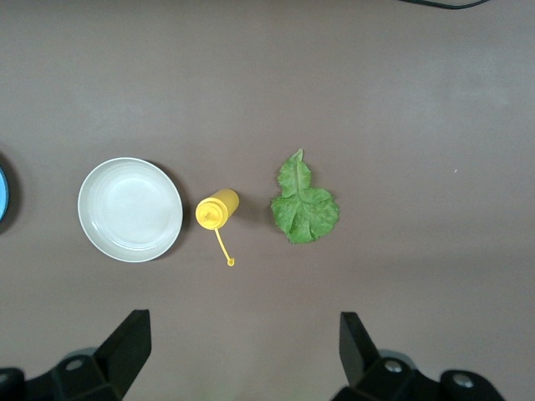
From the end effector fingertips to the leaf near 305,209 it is 43.2cm.
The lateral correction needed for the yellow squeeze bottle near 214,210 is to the left.
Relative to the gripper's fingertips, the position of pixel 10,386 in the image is lower.
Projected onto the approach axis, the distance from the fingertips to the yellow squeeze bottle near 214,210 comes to 29.5cm.
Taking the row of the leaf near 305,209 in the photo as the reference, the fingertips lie below it.
